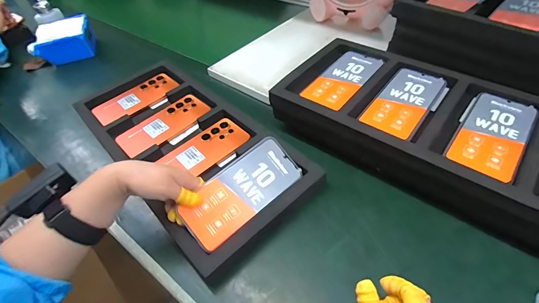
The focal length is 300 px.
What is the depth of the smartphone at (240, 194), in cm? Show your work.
Edges: (190, 233), (286, 153)
Physical size parallel to the image plane ≈ 17.4 cm
Size in the image = √((286 - 190)² + (233 - 153)²) = 125 px
Depth = focal length × physical size / size in the image = 300 × 17.4 / 125 = 41.8 cm
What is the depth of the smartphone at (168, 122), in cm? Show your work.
Edges: (122, 149), (203, 101)
Physical size parallel to the image plane ≈ 18.0 cm
Size in the image = √((203 - 122)² + (149 - 101)²) = 94 px
Depth = focal length × physical size / size in the image = 300 × 18.0 / 94 = 57.4 cm
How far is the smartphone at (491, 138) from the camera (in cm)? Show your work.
Edges: (507, 99), (477, 171)
Physical size parallel to the image plane ≈ 10.7 cm
Size in the image = √((507 - 477)² + (171 - 99)²) = 78 px
Depth = focal length × physical size / size in the image = 300 × 10.7 / 78 = 41.2 cm
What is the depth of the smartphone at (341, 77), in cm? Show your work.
Edges: (299, 94), (383, 61)
Physical size parallel to the image plane ≈ 15.6 cm
Size in the image = √((383 - 299)² + (94 - 61)²) = 90 px
Depth = focal length × physical size / size in the image = 300 × 15.6 / 90 = 52.0 cm
